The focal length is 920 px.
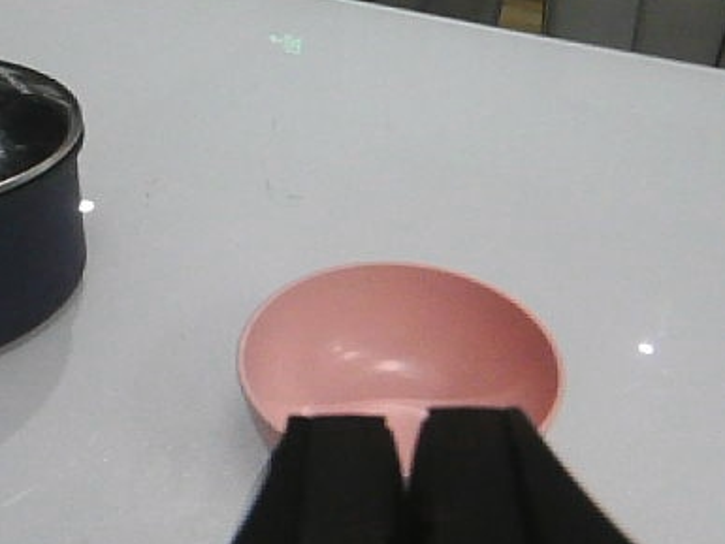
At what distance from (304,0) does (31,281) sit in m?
0.56

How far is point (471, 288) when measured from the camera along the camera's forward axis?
0.44 metres

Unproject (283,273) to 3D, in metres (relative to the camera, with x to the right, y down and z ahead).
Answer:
(-0.045, 0.001, 0.533)

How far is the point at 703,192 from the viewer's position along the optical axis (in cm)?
64.4

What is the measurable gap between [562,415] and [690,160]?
319mm

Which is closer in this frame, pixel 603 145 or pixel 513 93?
pixel 603 145

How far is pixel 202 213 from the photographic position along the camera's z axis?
579mm

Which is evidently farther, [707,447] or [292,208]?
[292,208]

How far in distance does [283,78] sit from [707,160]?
1.129 feet

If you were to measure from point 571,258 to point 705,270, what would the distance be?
0.08 meters

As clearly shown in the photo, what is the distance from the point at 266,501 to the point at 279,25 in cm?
81.5

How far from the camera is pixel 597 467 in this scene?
42.0 cm

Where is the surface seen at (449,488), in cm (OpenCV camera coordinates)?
(0.9, 2.4, 10.2)

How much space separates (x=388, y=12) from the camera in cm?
92.0

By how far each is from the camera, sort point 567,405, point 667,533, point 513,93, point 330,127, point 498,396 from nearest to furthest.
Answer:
1. point 667,533
2. point 498,396
3. point 567,405
4. point 330,127
5. point 513,93

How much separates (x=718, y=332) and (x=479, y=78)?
0.36 meters

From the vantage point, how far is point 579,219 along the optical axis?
60.4cm

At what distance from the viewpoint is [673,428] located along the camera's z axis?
1.456 ft

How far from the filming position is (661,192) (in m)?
0.64

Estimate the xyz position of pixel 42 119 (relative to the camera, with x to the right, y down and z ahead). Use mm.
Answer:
(-162, -77, 472)

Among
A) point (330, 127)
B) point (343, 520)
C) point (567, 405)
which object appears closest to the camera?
point (343, 520)

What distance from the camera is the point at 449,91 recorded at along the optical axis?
76.4 centimetres

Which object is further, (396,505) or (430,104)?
(430,104)
